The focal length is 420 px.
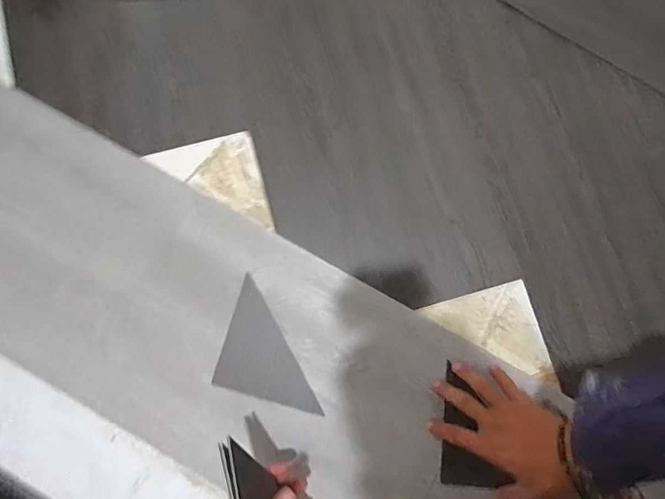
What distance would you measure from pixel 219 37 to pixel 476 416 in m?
0.628

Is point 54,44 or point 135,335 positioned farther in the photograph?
point 54,44

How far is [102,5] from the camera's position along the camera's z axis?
636mm

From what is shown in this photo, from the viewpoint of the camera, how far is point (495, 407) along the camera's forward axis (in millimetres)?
467

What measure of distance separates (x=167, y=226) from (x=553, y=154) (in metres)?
0.557

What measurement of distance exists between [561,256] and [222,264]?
459 millimetres

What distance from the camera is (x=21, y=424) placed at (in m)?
0.532

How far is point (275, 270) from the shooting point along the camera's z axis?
0.561 meters

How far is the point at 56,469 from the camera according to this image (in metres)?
0.526

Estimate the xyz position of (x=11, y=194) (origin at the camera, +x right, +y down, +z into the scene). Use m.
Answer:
(-0.434, -0.075, 0.582)

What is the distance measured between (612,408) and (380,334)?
26.2 cm

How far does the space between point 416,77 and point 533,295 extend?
0.355 m

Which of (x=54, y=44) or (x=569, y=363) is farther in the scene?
(x=54, y=44)

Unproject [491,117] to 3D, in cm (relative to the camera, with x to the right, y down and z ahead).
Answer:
(23.7, -19.6, 61.5)

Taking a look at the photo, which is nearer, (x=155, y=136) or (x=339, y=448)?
(x=339, y=448)

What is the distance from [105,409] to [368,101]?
54.2 cm

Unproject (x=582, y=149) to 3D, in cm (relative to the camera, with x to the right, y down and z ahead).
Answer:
(36.5, -14.6, 60.3)

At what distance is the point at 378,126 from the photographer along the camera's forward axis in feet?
1.983

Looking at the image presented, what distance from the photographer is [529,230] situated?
1.890 feet

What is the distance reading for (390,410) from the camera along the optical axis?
537 mm

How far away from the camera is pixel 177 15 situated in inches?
25.06
